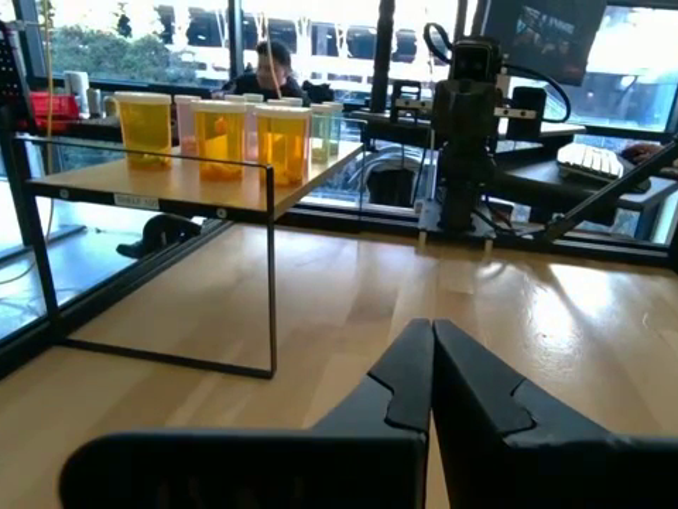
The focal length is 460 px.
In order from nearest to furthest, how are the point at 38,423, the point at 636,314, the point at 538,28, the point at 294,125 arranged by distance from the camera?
the point at 38,423 → the point at 294,125 → the point at 636,314 → the point at 538,28

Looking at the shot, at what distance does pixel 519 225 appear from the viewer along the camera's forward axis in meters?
0.806

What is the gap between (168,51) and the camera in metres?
3.065

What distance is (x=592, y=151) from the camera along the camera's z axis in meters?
1.072

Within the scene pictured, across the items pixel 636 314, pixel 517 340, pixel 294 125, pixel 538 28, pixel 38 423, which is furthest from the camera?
pixel 538 28

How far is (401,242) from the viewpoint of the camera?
72.0 centimetres

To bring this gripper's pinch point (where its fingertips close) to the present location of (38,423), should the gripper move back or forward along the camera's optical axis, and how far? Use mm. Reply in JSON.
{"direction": "forward", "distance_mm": 206}

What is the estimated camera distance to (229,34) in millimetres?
2948

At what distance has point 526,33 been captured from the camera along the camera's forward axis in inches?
38.71

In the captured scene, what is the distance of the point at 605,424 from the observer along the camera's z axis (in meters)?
0.338

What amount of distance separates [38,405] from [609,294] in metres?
0.620

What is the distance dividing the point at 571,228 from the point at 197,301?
58.5cm

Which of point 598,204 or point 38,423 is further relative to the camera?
point 598,204

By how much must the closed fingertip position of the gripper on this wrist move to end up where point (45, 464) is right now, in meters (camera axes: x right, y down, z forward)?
(-0.192, 0.104, 0.176)

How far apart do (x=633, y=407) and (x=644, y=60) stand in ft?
10.176

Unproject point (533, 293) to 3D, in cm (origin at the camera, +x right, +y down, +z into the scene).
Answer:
(25.0, 5.0, 56.6)

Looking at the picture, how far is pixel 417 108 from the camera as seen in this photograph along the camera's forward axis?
57.2 centimetres

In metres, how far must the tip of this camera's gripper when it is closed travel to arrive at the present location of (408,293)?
0.439

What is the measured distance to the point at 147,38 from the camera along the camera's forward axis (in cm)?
306.4

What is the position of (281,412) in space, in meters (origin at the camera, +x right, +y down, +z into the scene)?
(-0.041, 0.115, 0.336)

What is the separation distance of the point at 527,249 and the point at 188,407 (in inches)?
23.07

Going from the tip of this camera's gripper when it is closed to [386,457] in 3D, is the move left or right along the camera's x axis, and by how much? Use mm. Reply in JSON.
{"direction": "left", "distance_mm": 17}

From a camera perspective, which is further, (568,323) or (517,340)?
(568,323)

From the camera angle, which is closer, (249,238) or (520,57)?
(249,238)

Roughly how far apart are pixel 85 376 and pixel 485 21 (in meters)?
0.926

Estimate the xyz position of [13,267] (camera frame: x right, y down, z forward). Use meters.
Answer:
(-1.491, 0.063, 2.241)
